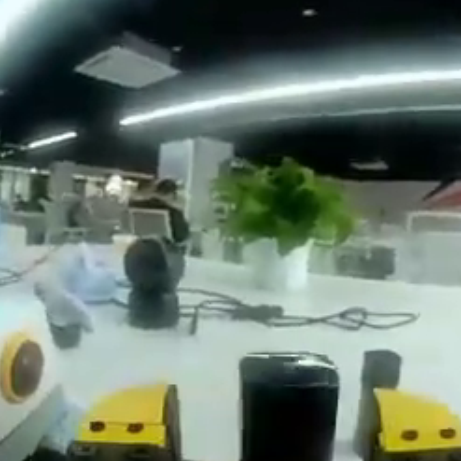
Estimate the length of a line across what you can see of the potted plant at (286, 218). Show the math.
Actual span ~ 25.0 cm
Opposite edges: (243, 241), (340, 192)
Span in the image = sqrt((340 - 243)**2 + (241 - 192)**2) = 109 px
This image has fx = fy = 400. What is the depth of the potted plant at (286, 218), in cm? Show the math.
Depth = focal length * actual span / span in the image = 400 * 25.0 / 109 = 91.7 cm
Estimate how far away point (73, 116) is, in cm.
498.6
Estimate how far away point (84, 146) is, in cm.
488.3
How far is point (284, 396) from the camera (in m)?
0.09
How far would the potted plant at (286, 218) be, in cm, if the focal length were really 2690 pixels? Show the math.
Depth = focal length * actual span / span in the image = 2690 * 25.0 / 109 = 617.0 cm
